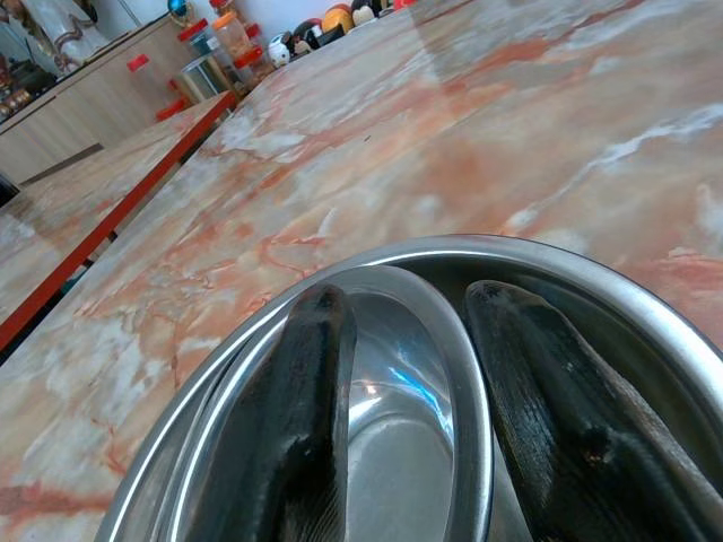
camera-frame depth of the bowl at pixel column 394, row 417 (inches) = 6.0
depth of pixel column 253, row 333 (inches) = 7.0
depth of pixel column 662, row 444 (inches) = 2.3
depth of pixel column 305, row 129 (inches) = 19.4
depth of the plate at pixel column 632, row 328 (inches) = 4.3
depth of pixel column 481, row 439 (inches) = 3.1
